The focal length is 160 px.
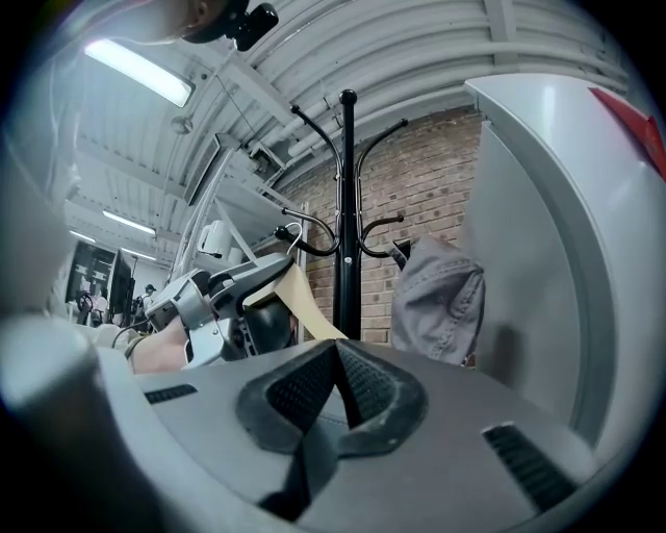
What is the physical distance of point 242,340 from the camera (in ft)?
0.446

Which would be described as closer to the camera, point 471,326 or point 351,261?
point 471,326

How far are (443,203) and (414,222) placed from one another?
175mm

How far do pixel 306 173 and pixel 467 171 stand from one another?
4.237 ft

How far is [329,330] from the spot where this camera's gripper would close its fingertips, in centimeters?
6.0

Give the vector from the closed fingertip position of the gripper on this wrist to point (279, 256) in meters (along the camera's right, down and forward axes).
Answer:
(-0.063, -0.064, 0.083)

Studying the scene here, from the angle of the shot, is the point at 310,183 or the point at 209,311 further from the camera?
the point at 310,183

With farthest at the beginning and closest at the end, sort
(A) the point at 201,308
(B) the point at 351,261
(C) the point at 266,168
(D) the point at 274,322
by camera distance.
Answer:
(C) the point at 266,168
(B) the point at 351,261
(D) the point at 274,322
(A) the point at 201,308

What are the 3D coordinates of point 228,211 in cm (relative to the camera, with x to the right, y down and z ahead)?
(-71.3, -35.7, 90.3)

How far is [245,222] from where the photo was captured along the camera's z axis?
1038 millimetres

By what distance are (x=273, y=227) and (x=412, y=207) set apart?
95.6cm

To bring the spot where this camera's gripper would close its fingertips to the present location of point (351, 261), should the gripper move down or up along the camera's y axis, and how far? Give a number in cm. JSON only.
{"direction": "up", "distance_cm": 5.9}

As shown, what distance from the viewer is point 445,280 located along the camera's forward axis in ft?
0.504

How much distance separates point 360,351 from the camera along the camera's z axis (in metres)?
0.089

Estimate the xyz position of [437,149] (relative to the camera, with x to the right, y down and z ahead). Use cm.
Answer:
(60.3, -68.9, 71.5)

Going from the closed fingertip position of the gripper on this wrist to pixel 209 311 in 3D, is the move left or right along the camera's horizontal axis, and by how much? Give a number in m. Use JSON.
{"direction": "left", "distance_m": 0.117}

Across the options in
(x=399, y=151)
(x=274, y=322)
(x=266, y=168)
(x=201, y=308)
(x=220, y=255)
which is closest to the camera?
(x=201, y=308)

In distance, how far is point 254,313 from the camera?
0.186m

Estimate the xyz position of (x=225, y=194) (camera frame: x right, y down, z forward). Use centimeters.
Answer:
(-62.8, -40.6, 74.7)

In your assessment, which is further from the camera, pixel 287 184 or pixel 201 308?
pixel 287 184

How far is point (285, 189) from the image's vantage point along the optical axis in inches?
59.29

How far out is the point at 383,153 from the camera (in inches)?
36.59

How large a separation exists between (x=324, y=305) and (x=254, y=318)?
73.0 centimetres

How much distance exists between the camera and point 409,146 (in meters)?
0.827

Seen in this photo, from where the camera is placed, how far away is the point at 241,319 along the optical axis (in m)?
0.171

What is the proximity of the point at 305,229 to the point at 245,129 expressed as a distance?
132.2 cm

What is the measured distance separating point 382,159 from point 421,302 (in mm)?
1090
